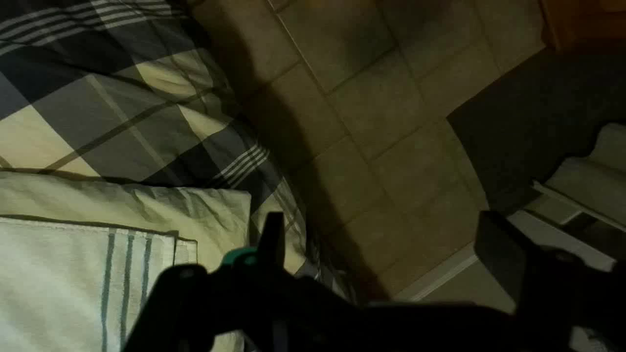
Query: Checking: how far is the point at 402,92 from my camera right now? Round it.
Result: about 48 inches
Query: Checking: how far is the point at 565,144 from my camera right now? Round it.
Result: about 56 inches
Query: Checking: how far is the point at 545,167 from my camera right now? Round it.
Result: about 57 inches
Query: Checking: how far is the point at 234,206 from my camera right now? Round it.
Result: about 21 inches
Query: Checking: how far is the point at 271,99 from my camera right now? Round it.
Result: about 45 inches
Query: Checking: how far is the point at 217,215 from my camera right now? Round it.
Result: about 21 inches
